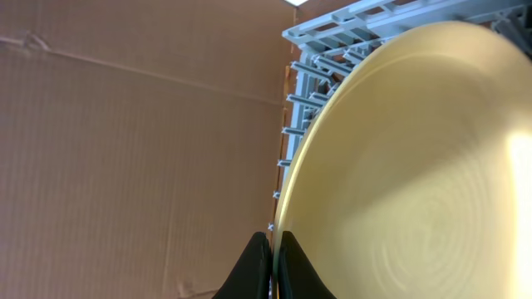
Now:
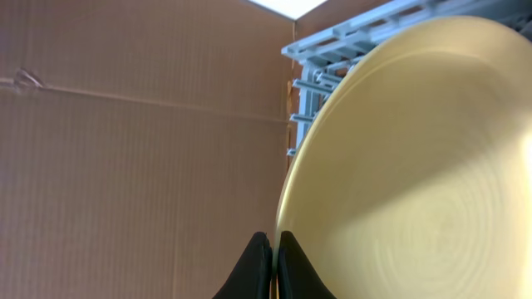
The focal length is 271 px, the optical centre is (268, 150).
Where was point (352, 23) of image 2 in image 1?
[351, 9]
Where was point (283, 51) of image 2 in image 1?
[284, 34]
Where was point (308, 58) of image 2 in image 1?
[307, 43]
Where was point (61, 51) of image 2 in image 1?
[70, 18]
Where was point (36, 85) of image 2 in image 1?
[45, 49]
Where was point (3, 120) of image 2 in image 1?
[12, 81]
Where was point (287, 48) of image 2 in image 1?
[287, 31]
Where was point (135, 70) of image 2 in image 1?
[140, 42]
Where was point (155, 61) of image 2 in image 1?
[159, 35]
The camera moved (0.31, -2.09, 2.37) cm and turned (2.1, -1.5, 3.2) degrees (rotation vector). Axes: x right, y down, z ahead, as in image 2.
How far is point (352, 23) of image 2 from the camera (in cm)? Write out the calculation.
Same point in image 1: (351, 9)
Lens distortion: small
Without the rotation = (351, 9) rotated by (-2.1, 1.5, -3.2) degrees = (350, 16)
Disparity in y = 16 - 23 = -7 px, too small to triangulate
Depth ≈ 33.0 cm
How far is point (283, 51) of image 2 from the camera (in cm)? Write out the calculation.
Same point in image 1: (284, 34)
Lens distortion: small
Without the rotation = (284, 34) rotated by (-2.1, 1.5, -3.2) degrees = (285, 45)
Disparity in y = 45 - 51 = -6 px, too small to triangulate
Depth ≈ 43.0 cm
